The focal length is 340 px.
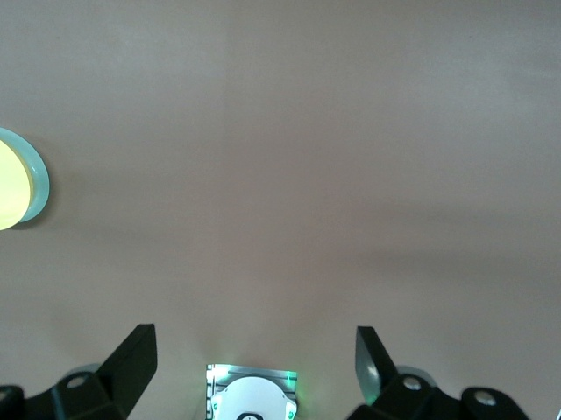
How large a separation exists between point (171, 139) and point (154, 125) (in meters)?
0.04

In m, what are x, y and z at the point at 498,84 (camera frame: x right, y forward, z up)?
(0.352, 0.549, 0.208)

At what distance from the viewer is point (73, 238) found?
2.159 feet

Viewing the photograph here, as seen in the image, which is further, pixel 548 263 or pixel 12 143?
pixel 548 263

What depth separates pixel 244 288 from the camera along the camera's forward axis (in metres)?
0.67

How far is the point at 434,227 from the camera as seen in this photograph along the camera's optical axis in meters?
0.62

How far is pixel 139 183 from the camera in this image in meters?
0.62

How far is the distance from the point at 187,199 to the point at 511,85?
58.4cm

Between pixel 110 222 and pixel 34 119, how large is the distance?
0.22 m

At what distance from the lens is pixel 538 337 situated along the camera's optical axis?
0.68 meters

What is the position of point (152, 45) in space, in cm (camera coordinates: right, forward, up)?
(-21.5, 55.2, 27.4)

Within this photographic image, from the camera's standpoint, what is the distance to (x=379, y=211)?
617 millimetres

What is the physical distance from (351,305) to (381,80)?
1.386ft

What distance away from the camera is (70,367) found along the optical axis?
2.448 feet

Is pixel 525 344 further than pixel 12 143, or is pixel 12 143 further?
pixel 525 344

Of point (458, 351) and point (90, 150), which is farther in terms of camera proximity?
point (458, 351)

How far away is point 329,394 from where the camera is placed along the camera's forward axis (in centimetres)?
73.9
